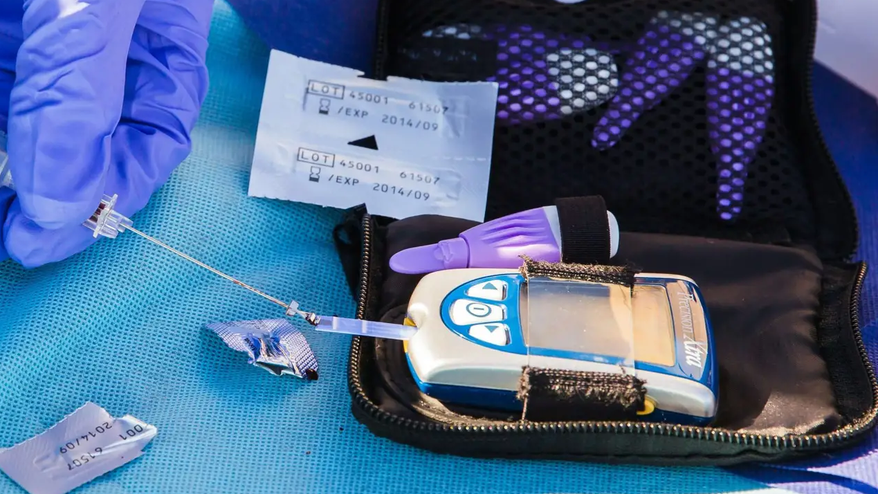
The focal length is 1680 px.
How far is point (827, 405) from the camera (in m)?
0.379
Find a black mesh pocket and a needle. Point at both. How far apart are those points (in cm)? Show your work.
Black mesh pocket: at (622, 93), depth ~ 43.7 cm
Needle: at (231, 279), depth ~ 40.7 cm
Offset in the image plane ~ 11.2 cm
Depth offset = 43.7 - 40.7 = 3.0 cm
Straight-line distance = sqrt(offset in the image plane**2 + depth offset**2) = sqrt(11.2**2 + 3.0**2) = 11.6 cm
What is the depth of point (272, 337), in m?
0.396
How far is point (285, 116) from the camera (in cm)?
44.6
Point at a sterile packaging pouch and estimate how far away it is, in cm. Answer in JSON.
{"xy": [73, 451], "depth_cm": 37.4}
